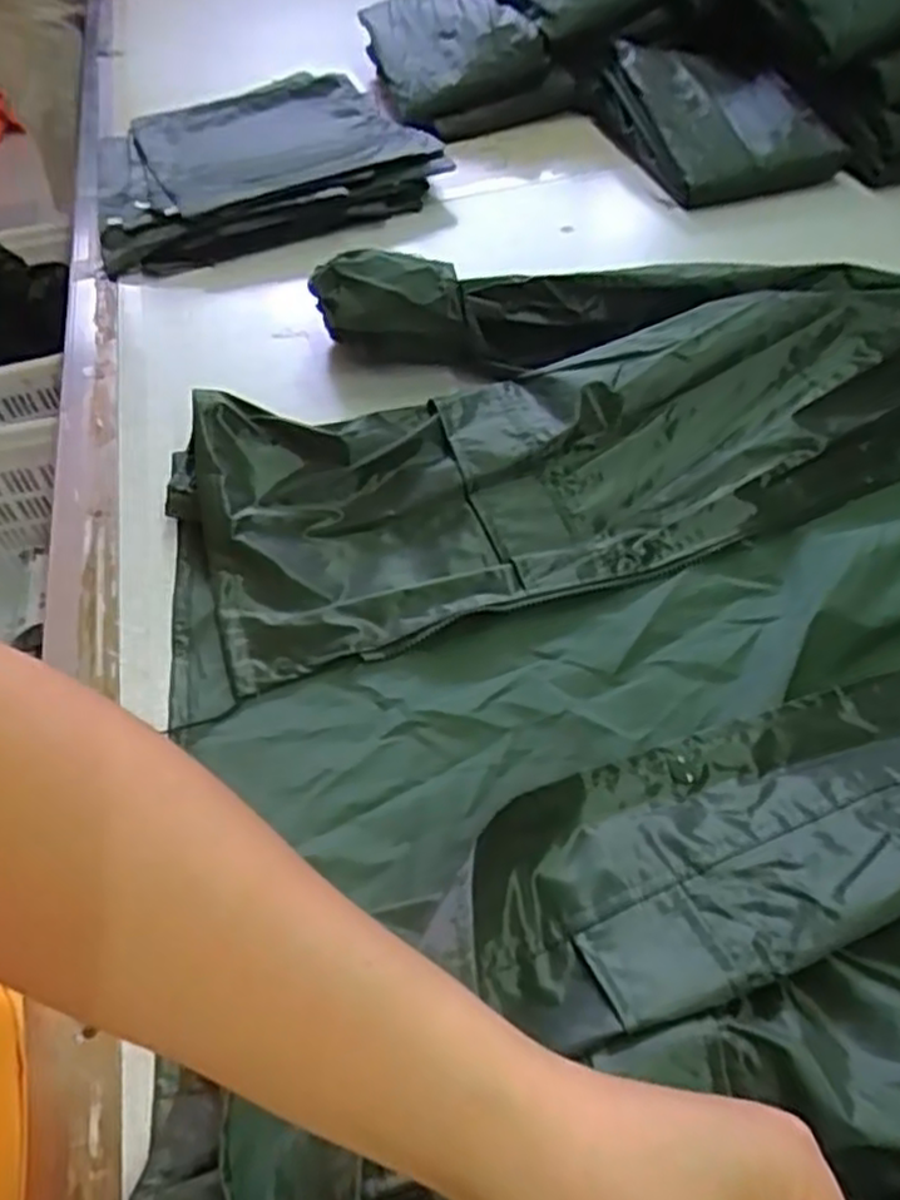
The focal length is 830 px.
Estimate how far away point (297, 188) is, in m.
0.95
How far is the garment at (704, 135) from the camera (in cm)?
97.4
